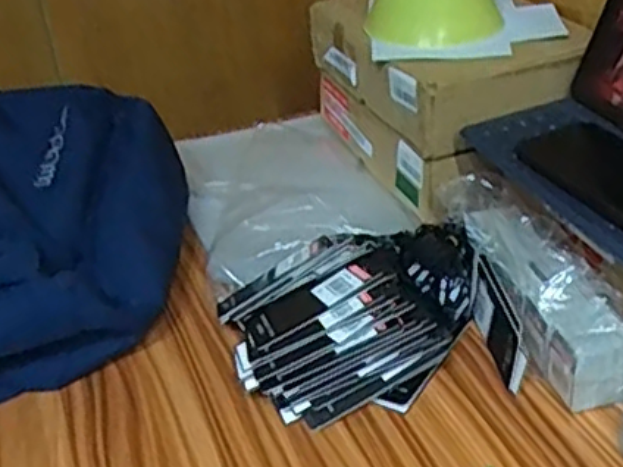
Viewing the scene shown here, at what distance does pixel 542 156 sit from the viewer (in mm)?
679

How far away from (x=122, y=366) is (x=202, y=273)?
0.398 feet

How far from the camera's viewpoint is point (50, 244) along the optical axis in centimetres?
60.6

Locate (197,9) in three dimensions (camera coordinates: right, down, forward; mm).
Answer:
(-174, -348, 1307)

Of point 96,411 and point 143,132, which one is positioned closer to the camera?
point 96,411

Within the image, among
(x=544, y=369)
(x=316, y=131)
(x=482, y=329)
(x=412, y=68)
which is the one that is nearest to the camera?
(x=544, y=369)

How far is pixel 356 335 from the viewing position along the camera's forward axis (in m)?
0.601

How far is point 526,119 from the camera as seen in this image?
715 mm

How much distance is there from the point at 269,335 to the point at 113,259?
0.201 metres

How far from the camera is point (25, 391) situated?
2.104 feet

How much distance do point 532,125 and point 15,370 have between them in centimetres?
45.1

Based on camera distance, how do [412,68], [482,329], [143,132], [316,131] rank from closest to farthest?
[482,329] < [412,68] < [143,132] < [316,131]

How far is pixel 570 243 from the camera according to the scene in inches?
25.74

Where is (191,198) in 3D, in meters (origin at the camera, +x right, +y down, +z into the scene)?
(-0.119, -0.035, 0.846)

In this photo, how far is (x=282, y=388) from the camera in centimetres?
59.2

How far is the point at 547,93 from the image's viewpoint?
28.68 inches

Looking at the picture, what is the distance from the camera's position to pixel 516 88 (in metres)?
0.713

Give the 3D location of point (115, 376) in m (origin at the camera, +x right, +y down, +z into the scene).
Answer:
(-0.148, 0.109, 0.648)

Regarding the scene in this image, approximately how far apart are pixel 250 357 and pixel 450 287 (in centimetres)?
16.5

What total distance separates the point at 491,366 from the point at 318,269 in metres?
0.156

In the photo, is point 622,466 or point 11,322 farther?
point 11,322

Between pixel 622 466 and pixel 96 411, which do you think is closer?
pixel 622 466

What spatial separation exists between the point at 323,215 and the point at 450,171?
0.122 metres
